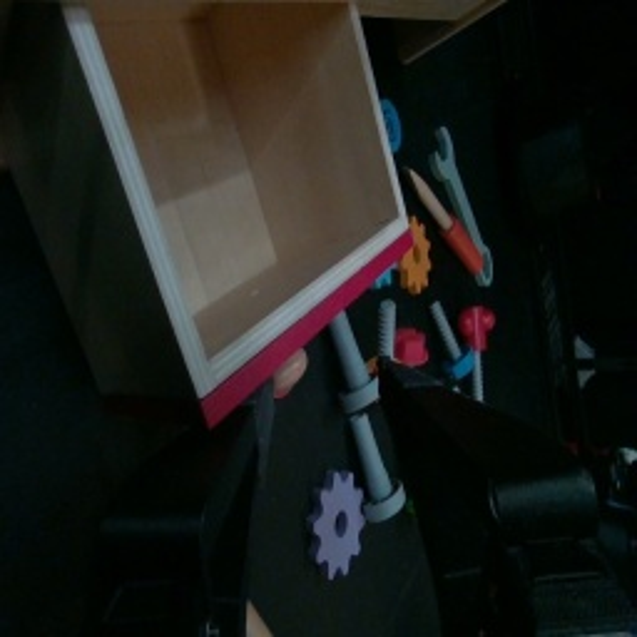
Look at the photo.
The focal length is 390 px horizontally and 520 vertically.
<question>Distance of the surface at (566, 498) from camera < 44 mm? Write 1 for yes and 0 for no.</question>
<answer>0</answer>
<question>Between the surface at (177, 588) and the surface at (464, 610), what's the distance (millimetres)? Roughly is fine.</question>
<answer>71</answer>
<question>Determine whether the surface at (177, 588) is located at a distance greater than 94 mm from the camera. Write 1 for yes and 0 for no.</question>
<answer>0</answer>
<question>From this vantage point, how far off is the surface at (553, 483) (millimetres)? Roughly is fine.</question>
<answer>72</answer>
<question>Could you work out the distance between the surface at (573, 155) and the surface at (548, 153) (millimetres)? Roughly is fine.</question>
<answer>31</answer>
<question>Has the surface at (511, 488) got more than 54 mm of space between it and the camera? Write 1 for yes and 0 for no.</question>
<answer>1</answer>
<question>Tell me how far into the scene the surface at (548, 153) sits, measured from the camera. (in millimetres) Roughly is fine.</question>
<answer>557</answer>
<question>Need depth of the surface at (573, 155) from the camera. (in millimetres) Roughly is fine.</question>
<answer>546</answer>
